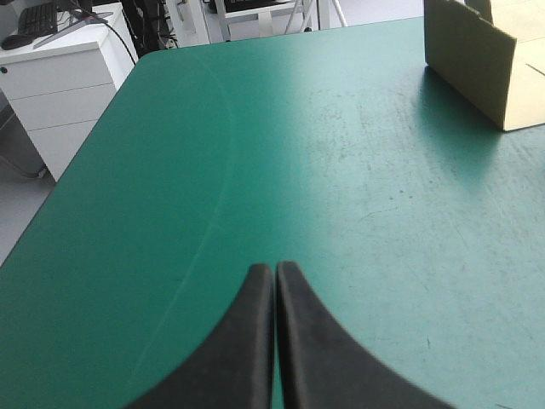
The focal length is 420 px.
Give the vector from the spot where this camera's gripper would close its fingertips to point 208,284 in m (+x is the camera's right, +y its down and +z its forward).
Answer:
(-0.051, 0.050, 0.222)

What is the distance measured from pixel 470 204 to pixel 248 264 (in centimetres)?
20.0

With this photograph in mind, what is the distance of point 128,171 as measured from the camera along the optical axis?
48.2 cm

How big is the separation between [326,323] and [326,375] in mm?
18

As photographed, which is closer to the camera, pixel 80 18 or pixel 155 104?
pixel 155 104

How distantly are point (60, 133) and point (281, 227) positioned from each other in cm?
151.9

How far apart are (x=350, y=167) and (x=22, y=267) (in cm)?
32.5

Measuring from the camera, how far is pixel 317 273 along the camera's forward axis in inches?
13.17

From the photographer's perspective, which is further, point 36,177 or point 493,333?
point 36,177

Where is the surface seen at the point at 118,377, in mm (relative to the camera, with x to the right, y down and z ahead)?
(-103, 133, 292)

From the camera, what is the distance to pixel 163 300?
33.7 cm

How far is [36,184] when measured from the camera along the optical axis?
6.338 feet

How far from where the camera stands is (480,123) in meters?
0.46

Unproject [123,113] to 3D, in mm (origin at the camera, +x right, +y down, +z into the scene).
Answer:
(-204, -98, 593)

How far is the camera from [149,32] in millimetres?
2194

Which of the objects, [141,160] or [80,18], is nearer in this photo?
[141,160]

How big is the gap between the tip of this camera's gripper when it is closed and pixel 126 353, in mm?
231

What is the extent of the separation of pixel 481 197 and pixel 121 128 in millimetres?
435

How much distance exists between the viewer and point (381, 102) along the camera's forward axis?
52.0 centimetres

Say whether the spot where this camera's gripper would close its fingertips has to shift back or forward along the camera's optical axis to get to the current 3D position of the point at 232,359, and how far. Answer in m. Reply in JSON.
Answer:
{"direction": "back", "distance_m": 0.048}

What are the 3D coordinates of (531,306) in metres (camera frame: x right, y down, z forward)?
(0.178, 0.084, 0.289)

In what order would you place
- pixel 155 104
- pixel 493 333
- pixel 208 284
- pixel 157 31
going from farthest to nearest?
1. pixel 157 31
2. pixel 155 104
3. pixel 208 284
4. pixel 493 333

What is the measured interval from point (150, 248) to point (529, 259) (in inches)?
12.17

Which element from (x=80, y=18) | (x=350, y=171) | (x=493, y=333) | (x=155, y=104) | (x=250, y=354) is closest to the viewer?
(x=250, y=354)

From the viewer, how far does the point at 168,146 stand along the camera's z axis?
0.51 metres

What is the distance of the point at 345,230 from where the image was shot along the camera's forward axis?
0.37 meters

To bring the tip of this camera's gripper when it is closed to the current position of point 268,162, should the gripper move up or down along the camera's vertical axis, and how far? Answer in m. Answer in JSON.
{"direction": "up", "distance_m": 0.055}
